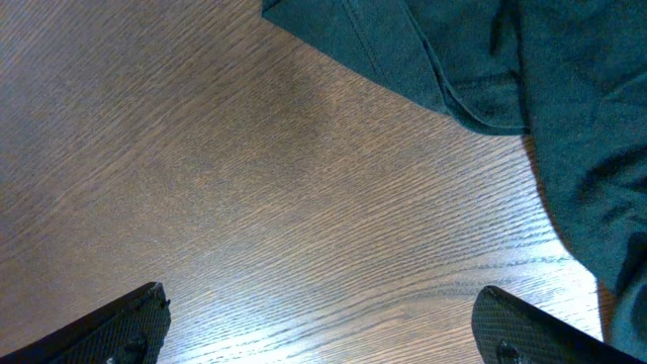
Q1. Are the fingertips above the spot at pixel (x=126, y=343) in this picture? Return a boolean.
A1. True.

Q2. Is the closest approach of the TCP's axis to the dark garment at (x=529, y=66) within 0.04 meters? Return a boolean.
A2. False

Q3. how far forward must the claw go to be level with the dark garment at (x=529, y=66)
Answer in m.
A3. ~0.085 meters.

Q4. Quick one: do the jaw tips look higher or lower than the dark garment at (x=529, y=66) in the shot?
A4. Lower.

